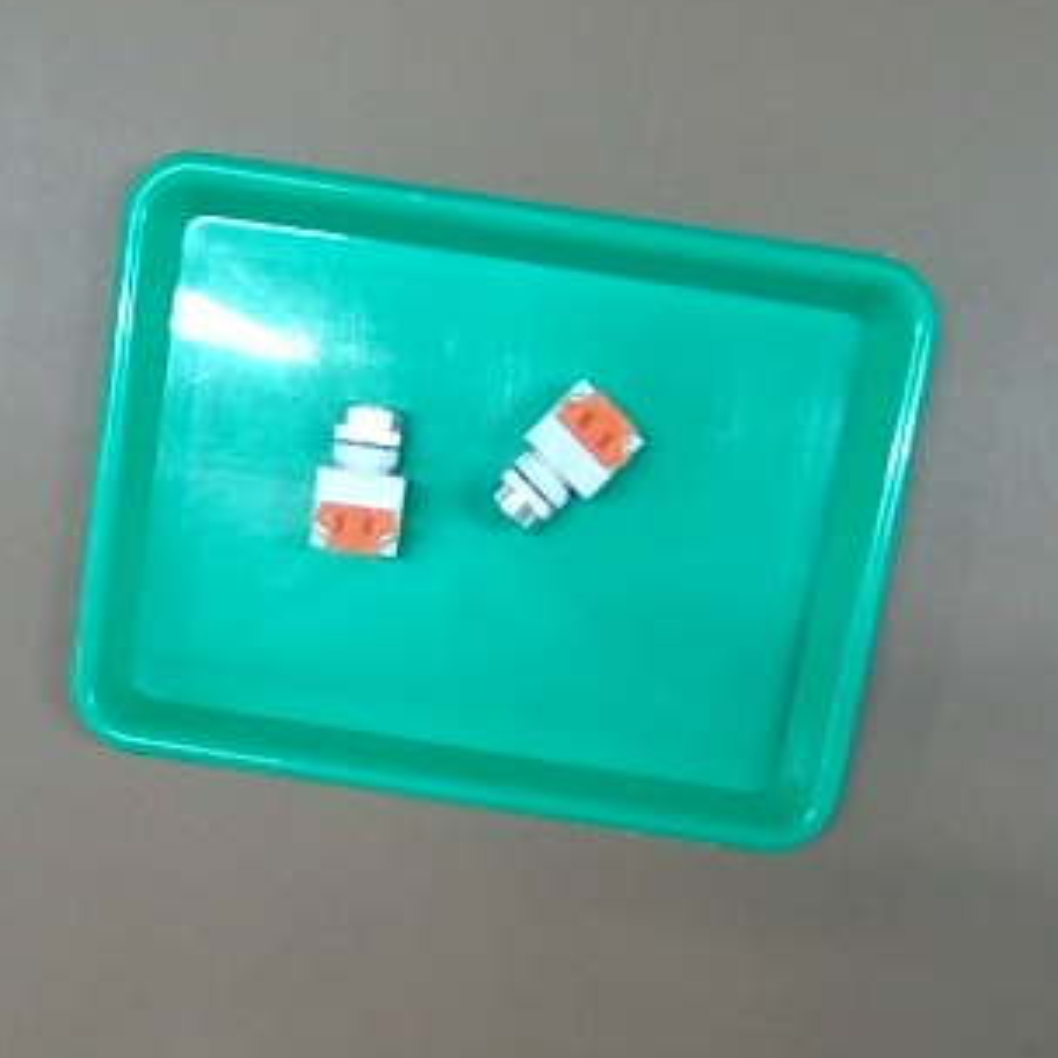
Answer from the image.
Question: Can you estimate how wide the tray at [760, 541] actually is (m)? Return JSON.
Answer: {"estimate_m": 0.338}

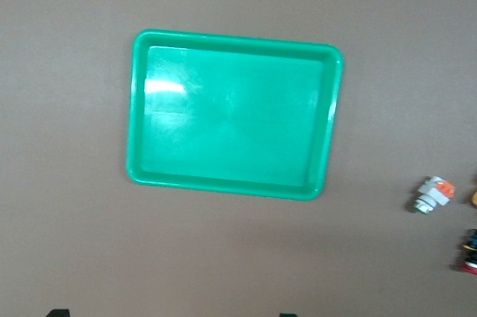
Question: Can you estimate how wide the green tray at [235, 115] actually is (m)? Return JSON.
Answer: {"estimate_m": 0.339}

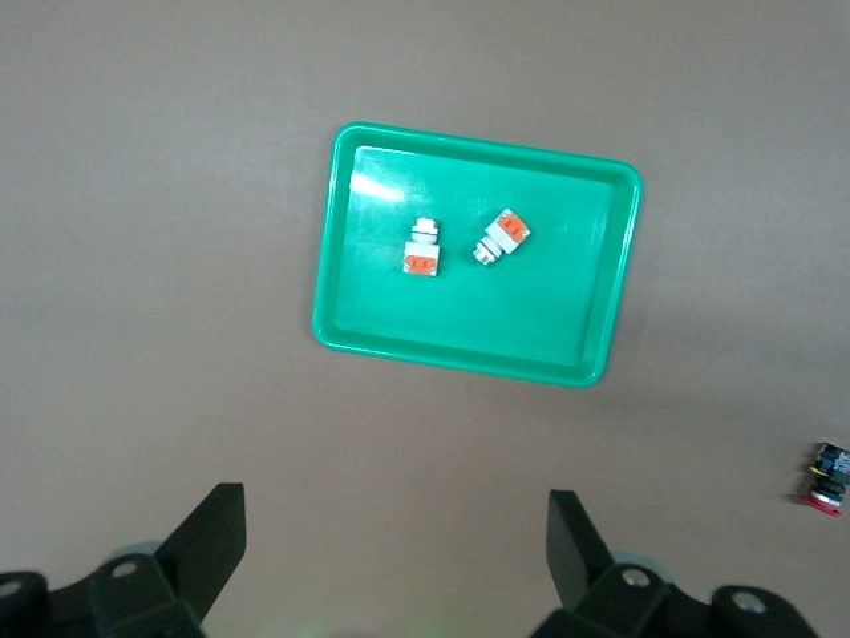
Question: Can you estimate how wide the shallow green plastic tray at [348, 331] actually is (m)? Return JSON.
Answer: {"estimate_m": 0.340}

